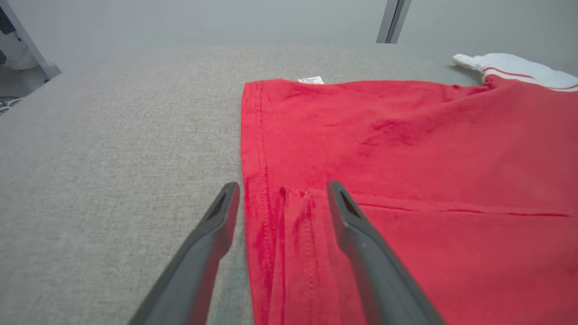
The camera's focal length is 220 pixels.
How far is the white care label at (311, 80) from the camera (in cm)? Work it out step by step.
Physical span: about 2.6 cm
Endpoints: (297, 80), (322, 80)
Span in the image = 322 - 297 = 25 px
Distance from the camera = focal length * physical span / span in the image = 220 * 2.6 / 25 = 22.9 cm
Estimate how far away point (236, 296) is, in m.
0.109
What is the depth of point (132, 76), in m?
0.256
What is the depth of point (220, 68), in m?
0.262
